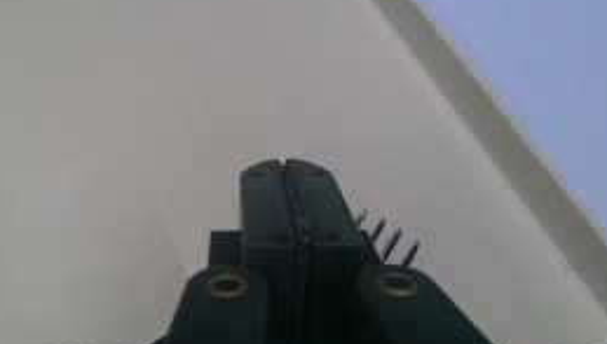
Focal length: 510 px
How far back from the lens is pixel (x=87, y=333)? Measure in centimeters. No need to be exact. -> Around 14 centimeters.
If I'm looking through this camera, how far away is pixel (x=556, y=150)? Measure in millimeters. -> Roughly 195 millimeters from the viewpoint.
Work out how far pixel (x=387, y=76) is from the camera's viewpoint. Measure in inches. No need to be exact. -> Its depth is about 8 inches.
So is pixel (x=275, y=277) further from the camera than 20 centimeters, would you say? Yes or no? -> no
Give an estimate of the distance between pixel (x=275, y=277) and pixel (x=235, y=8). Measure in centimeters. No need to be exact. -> Straight line: 16 centimeters.
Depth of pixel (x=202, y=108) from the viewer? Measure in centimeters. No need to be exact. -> Its depth is about 18 centimeters.
